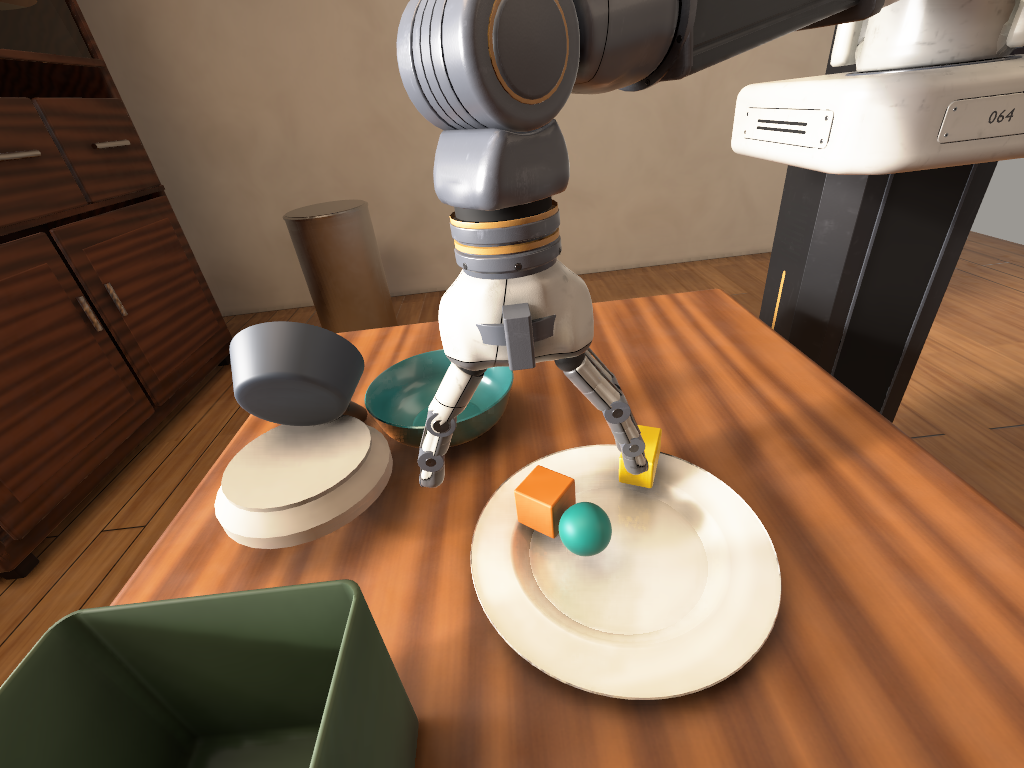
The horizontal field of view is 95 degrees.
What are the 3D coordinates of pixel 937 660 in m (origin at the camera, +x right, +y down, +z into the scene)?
(0.252, 0.164, 0.276)

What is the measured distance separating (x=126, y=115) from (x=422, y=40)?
2.388m

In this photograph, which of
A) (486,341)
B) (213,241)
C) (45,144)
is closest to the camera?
(486,341)

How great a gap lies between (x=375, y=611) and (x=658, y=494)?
24.3 centimetres

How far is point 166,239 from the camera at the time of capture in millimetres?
1978

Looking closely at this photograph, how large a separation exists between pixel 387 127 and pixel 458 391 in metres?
2.718

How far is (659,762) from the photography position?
248 mm

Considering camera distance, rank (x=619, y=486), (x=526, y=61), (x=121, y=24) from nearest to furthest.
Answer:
(x=526, y=61)
(x=619, y=486)
(x=121, y=24)

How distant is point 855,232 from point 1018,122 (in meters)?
0.294

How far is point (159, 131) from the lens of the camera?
8.161 ft

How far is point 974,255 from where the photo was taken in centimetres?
263.5

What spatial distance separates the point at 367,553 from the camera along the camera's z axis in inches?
15.19

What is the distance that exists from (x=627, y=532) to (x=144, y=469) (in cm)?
199.2

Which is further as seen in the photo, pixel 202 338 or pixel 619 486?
pixel 202 338

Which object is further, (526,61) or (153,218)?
(153,218)

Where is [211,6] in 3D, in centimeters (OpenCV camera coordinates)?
(-144.1, -181.0, 223.4)

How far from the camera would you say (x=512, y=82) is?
19.2 cm

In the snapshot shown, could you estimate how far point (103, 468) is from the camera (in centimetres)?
158.9

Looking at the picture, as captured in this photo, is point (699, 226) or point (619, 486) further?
point (699, 226)

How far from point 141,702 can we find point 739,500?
0.403 meters

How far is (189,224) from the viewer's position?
2737 millimetres

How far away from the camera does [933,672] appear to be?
0.888ft

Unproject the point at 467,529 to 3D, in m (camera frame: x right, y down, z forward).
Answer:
(-0.038, 0.124, 0.397)
